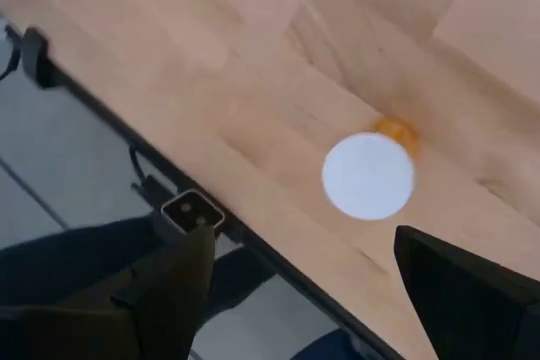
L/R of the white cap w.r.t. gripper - Right.
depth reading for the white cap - 156mm.
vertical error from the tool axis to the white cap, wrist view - 6mm up.
